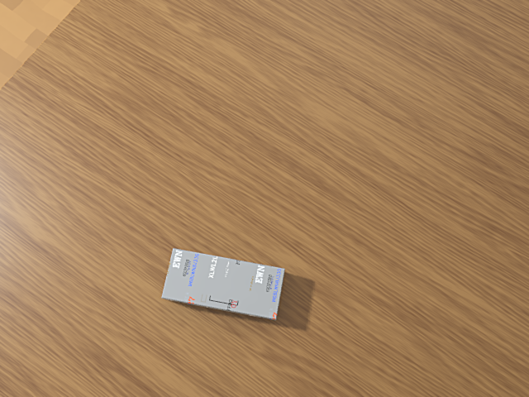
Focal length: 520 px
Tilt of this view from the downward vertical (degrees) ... 16
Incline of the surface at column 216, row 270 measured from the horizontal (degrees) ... 0
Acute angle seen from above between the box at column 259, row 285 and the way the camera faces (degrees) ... 81
